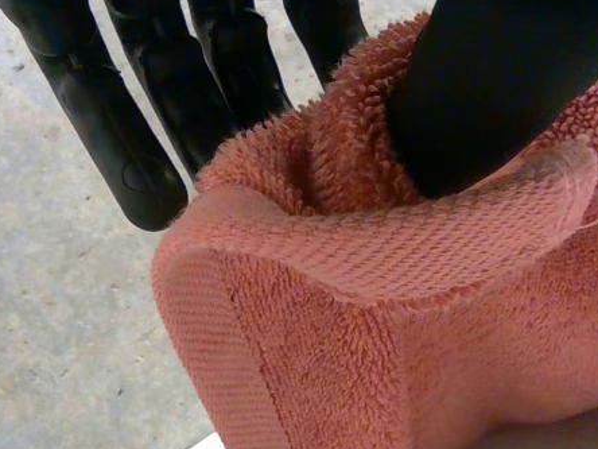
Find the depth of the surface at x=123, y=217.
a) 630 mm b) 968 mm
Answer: a)
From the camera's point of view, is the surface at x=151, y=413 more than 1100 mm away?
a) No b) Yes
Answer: a)
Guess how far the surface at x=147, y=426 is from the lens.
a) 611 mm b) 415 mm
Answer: a)
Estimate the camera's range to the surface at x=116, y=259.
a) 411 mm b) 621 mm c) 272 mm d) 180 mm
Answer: b)
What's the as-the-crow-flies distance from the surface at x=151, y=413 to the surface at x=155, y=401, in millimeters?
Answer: 14 mm
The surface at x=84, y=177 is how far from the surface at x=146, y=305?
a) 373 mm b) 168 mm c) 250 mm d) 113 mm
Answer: b)
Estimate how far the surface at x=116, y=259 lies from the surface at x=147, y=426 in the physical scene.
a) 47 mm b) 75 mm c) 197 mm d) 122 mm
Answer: c)
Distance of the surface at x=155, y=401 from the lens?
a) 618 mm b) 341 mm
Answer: a)
